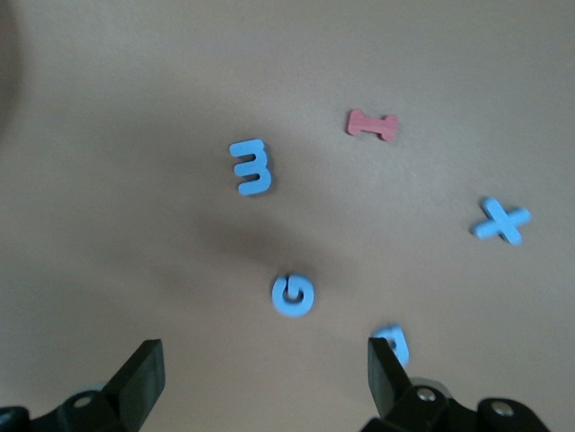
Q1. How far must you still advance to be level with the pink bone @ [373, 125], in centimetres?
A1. Along the gripper's pointing direction, the pink bone @ [373, 125] lies ahead of the fingertips by 8.5 centimetres.

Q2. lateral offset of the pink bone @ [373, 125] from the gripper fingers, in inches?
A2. With respect to the gripper tips, the lateral displacement of the pink bone @ [373, 125] is 2.7 inches to the right.

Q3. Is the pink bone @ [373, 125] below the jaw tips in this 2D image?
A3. No.

